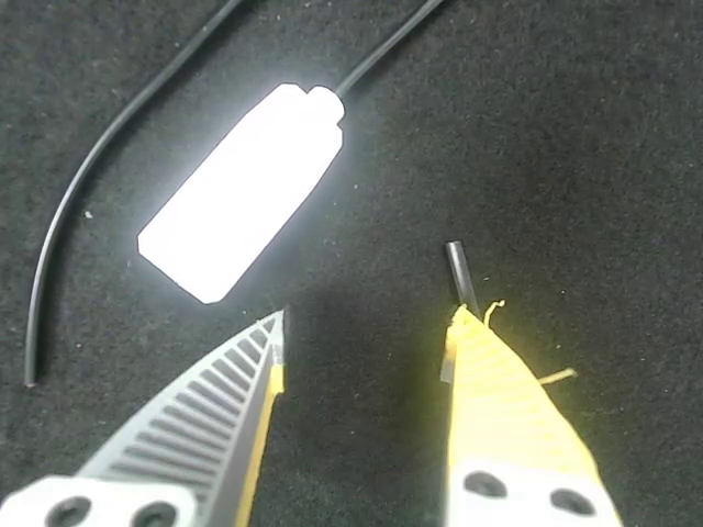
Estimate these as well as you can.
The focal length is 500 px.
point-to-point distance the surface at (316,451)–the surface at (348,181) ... 3.2in
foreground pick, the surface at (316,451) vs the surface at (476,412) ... the surface at (476,412)
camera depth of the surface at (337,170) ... 5.3in
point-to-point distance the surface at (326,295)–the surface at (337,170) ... 1.4in
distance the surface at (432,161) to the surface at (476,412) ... 2.9in
